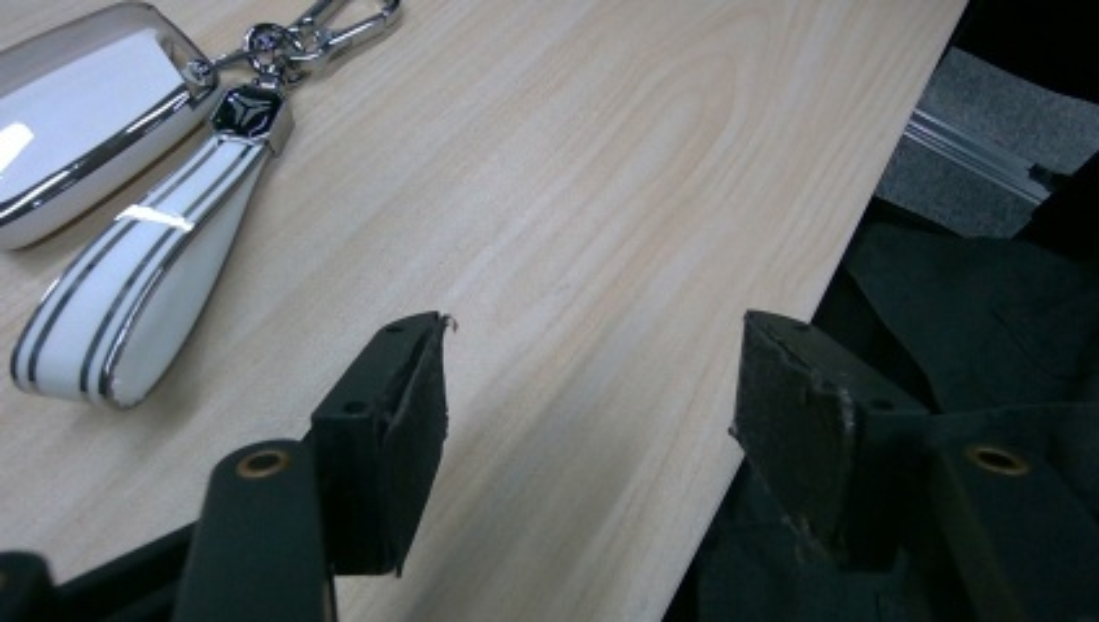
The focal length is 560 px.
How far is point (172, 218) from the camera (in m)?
0.124
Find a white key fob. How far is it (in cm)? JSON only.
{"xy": [104, 333], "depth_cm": 10.6}
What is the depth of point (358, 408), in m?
0.070
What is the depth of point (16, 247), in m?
0.127
